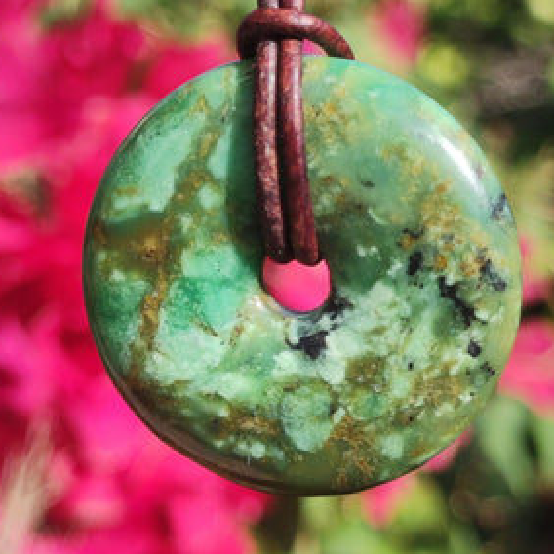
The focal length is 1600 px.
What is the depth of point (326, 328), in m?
0.14
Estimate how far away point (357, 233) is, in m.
0.14
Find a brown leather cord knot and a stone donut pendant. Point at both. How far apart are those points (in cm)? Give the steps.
Brown leather cord knot: at (289, 30), depth ≈ 13.8 cm
Stone donut pendant: at (369, 318), depth ≈ 13.9 cm
Gap across the image ≈ 2.6 cm
Depth gap = 13.9 - 13.8 = 0.1 cm
Total distance = sqrt(gap across the image^2 + depth gap^2) = sqrt(2.6^2 + 0.1^2) = 2.6 cm
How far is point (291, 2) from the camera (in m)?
0.14
